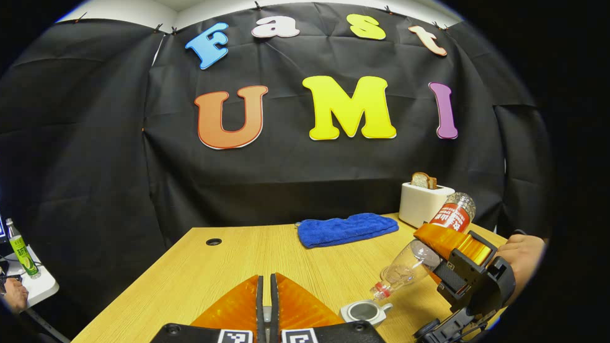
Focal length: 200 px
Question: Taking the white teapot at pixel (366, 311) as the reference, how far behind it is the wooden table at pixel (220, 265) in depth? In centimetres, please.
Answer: 20.2

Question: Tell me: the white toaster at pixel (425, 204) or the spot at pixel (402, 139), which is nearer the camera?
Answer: white toaster at pixel (425, 204)

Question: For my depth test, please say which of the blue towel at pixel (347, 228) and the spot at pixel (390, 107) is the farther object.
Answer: spot at pixel (390, 107)

